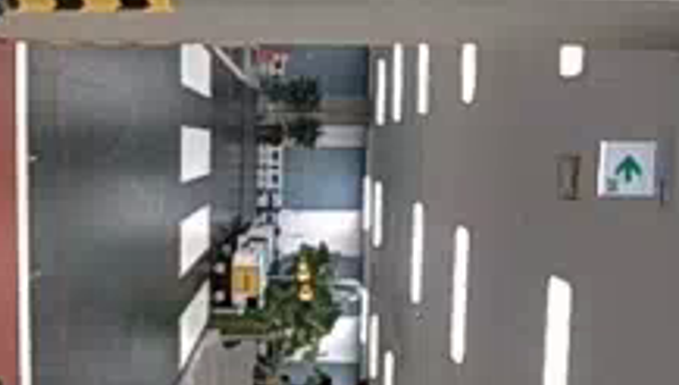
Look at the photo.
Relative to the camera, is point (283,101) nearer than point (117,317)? no
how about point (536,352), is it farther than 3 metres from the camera yes
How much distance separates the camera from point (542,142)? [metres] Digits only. 4.5
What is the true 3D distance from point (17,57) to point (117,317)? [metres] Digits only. 2.2
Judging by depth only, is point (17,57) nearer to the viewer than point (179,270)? yes
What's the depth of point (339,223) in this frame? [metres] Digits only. 14.4
